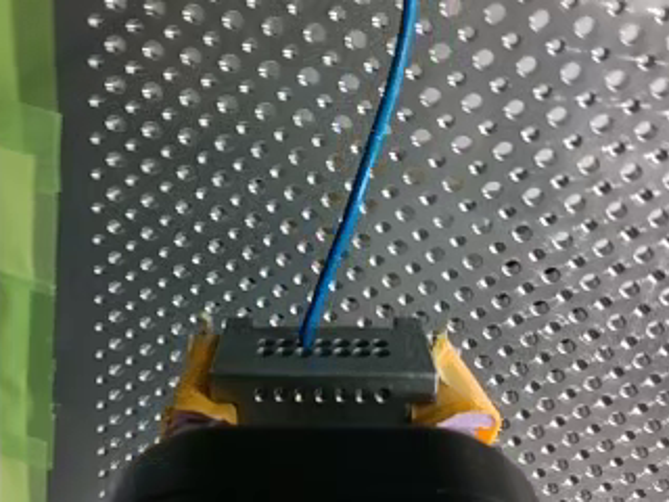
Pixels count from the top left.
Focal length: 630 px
Question: Camera-wise, the point at (291, 398) or the point at (573, 199), which is closer?
Answer: point at (291, 398)

Question: What's the camera's distance to the point at (239, 222)? I need it in mm. Number only.
Answer: 347

Question: Seen from the camera, which is farther off, the point at (458, 128) or the point at (523, 444)?
Answer: point at (523, 444)

Question: Would you say the point at (636, 318) lies more than 580 mm from where the camera is? Answer yes or no.
Answer: No

